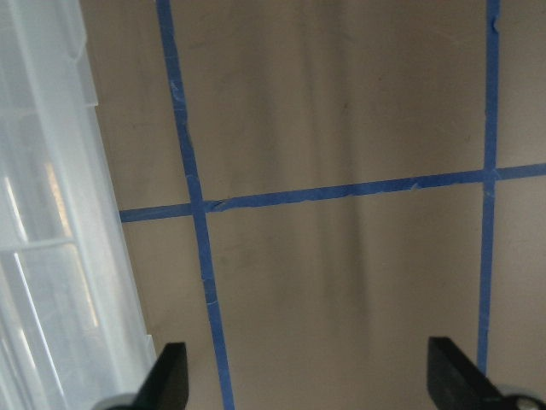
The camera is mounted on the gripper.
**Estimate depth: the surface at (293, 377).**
The scene depth at the surface at (293, 377) is 36.0 cm.

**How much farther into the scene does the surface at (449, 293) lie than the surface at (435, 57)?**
Measured from the camera, the surface at (449, 293) sits behind the surface at (435, 57) by 5.1 cm.

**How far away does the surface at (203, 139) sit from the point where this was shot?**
The camera is separated from the surface at (203, 139) by 30.2 cm.

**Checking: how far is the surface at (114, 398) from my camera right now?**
The photo places the surface at (114, 398) at a depth of 33.7 cm.

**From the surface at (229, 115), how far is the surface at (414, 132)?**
Going straight from the surface at (229, 115) to the surface at (414, 132) covers 14.4 cm.

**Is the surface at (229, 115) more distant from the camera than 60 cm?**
nope

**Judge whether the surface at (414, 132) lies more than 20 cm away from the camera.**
yep

